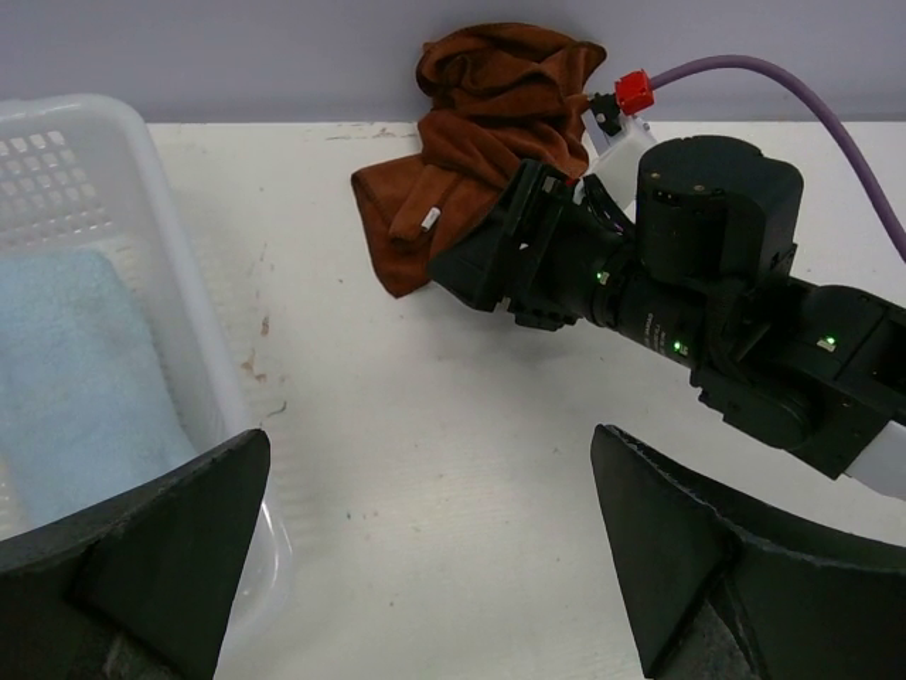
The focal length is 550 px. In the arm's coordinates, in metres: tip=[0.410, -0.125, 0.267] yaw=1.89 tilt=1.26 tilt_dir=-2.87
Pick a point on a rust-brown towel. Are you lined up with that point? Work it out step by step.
Rust-brown towel: at (504, 84)
Going straight down, the gripper lands at: (392, 528)
Error right in the image: about 0.073 m
Error up in the image: about 0.339 m
Image right, in the arm's axes = (cos(yaw), sin(yaw)) = (cos(1.89), sin(1.89)) = (-0.314, 0.949)
Image up, in the arm's axes = (-sin(yaw), cos(yaw)) = (-0.949, -0.314)
Move = error right * image right + error up * image up = 0.073 * (-0.314, 0.949) + 0.339 * (-0.949, -0.314) = (-0.345, -0.037) m
New position = tip + move = (0.410, -0.125) + (-0.345, -0.037) = (0.065, -0.162) m
Distance to move = sqrt((-0.345)^2 + (-0.037)^2) = 0.347 m
Lined up (within 0.02 m)? 0.347 >= 0.02, so no
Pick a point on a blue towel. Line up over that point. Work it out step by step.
Blue towel: at (89, 425)
Going straight down, the gripper lands at: (392, 528)
Error right in the image: about -0.171 m
Error up in the image: about 0.045 m
Image right, in the arm's axes = (cos(yaw), sin(yaw)) = (cos(1.89), sin(1.89)) = (-0.314, 0.949)
Image up, in the arm's axes = (-sin(yaw), cos(yaw)) = (-0.949, -0.314)
Move = error right * image right + error up * image up = -0.171 * (-0.314, 0.949) + 0.045 * (-0.949, -0.314) = (0.011, -0.176) m
New position = tip + move = (0.410, -0.125) + (0.011, -0.176) = (0.421, -0.301) m
Distance to move = sqrt(0.011^2 + (-0.176)^2) = 0.176 m
Lined up before the move (within 0.02 m)? 0.176 >= 0.02, so no
